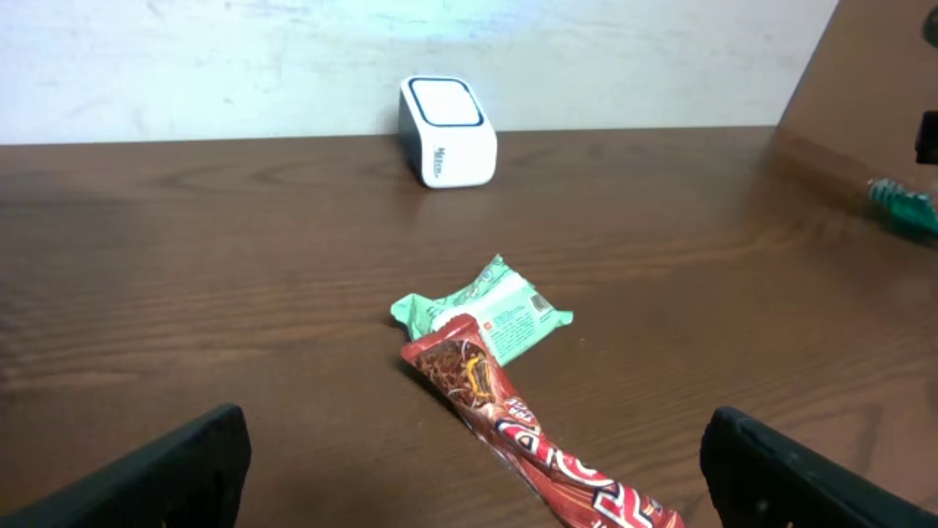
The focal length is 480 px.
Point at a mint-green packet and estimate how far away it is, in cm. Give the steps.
Pixel: (516, 316)
Endpoints: (469, 285), (504, 364)
Span in pixels = sqrt((504 - 469)**2 + (364 - 285)**2) = 86 px
Physical span ~ 6.2 cm
Depth = focal length * physical span / span in pixels = 480 * 6.2 / 86 = 34.6 cm
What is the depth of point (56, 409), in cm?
25.8
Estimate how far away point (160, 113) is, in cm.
51.3
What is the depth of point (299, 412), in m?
0.280
